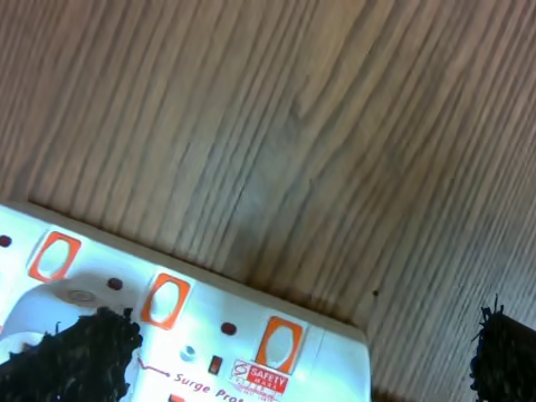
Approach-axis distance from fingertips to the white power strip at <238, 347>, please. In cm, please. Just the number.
4.4
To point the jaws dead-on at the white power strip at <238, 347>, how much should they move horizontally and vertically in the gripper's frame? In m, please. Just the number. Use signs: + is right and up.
[-0.031, -0.053]
